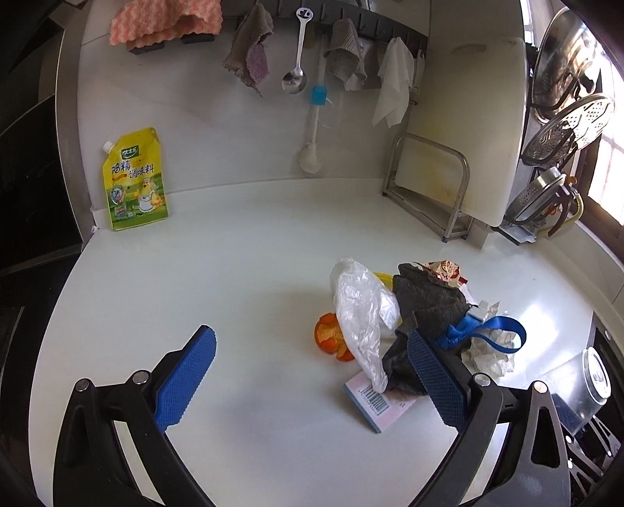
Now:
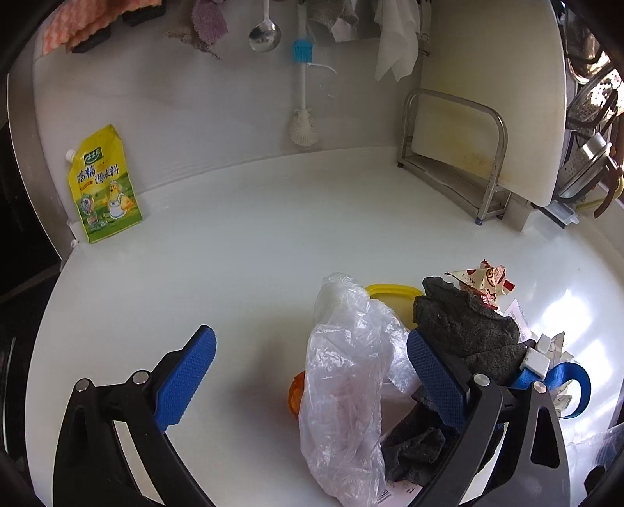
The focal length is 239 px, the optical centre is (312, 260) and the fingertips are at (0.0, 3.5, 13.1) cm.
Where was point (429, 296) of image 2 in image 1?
[402, 275]
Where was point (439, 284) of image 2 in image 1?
[409, 267]
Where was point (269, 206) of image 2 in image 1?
[281, 217]
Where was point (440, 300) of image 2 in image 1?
[410, 277]
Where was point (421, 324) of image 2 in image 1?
[397, 290]
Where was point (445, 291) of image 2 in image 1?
[413, 271]
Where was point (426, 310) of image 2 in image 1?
[400, 282]
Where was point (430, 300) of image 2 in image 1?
[403, 277]
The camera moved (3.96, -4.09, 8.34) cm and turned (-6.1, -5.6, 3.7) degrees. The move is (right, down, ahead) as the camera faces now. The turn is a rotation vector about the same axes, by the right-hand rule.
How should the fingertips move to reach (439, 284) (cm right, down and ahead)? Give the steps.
Same point in image 1: (409, 267)
Lens distortion: significant, but it mostly cancels in the depth
With the camera's turn undone = (409, 267) rotated by (6.1, 5.6, -3.7) degrees = (437, 234)
Shift in y = 234 − 284 = -50 px
Pixels from centre = 234 − 260 = -26 px
Depth = (focal length × move down − pixels from centre × move ahead) ÷ shift = (239 × (-4.09) − (-26) × 8.34) ÷ (-50) = (-977.51 − (-216.84)) ÷ (-50) = -760.67 ÷ (-50) = 15.2 cm
Right of the camera ≈ 9.1 cm
Down from the camera ≈ 1.6 cm
From the fingertips = (right, down, depth) − fingertips = (9.1, 1.6, 15.2) − (0.0, 3.5, 13.1) = (9.1, -1.9, 2.1) cm
Would closing now pinch that exact spot? no
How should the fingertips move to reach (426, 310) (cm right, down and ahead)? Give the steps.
Same point in image 1: (400, 282)
Lens distortion: significant, but it mostly cancels in the depth
With the camera's turn undone = (400, 282) rotated by (6.1, 5.6, -3.7) degrees = (428, 250)
Shift in y = 250 − 310 = -60 px
Pixels from centre = 250 − 260 = -10 px
Depth = (focal length × move down − pixels from centre × move ahead) ÷ shift = (239 × (-4.09) − (-10) × 8.34) ÷ (-60) = (-977.51 − (-83.4)) ÷ (-60) = -894.11 ÷ (-60) = 14.9 cm
Right of the camera ≈ 7.9 cm
Down from the camera ≈ 3.4 cm
From the fingertips = (right, down, depth) − fingertips = (7.9, 3.4, 14.9) − (0.0, 3.5, 13.1) = (7.9, -0.1, 1.8) cm
Would closing now pinch that exact spot? no
